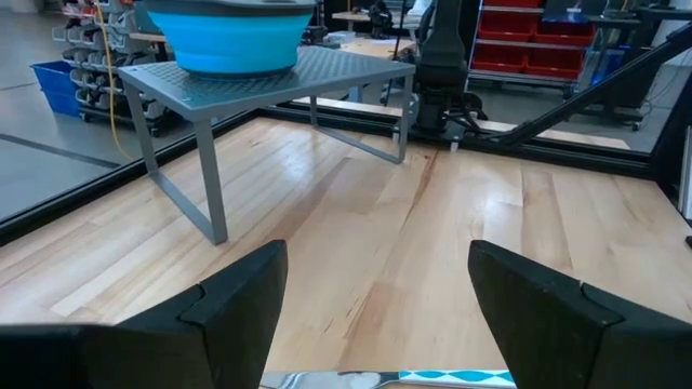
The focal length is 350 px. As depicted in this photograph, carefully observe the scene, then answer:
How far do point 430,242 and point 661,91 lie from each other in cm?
431.6

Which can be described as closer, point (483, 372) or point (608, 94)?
point (483, 372)

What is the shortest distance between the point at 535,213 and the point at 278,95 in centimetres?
35.5

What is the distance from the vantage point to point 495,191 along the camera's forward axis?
502 mm

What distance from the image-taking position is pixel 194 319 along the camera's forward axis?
0.060 m

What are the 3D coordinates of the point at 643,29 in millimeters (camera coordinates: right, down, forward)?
(2532, -1444, 2977)

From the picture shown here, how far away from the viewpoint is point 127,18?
237.0cm

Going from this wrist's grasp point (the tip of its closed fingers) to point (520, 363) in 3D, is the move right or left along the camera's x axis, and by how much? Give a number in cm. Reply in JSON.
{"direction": "right", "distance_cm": 3.0}

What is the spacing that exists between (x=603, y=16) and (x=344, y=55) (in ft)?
12.327

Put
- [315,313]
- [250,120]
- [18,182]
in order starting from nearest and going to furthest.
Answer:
[315,313], [250,120], [18,182]

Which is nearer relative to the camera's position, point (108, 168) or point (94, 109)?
point (108, 168)

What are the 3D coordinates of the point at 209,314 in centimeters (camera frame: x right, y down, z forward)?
(-2.5, 2.1, 6.2)

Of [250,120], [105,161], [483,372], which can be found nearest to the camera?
[483,372]

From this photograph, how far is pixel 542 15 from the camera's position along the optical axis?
11.177ft

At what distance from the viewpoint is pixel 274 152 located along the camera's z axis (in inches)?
23.59

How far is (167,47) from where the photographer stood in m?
2.692

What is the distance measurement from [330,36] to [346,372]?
2305mm

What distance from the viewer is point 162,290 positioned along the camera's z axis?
329 millimetres

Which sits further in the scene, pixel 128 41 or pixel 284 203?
pixel 128 41

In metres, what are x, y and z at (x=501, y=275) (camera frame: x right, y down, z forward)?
(0.038, 0.019, 0.088)

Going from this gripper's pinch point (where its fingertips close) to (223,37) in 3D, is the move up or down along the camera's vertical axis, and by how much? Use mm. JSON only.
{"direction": "up", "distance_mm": 177}

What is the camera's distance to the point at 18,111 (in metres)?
3.255

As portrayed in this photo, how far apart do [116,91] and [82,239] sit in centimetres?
292.0

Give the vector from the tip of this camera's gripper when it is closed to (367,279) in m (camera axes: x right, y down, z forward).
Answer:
(0.008, 0.062, 0.238)

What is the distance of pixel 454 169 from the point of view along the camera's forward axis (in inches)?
22.08

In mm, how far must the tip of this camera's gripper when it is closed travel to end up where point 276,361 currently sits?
203

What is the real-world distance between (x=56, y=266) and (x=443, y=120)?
582 mm
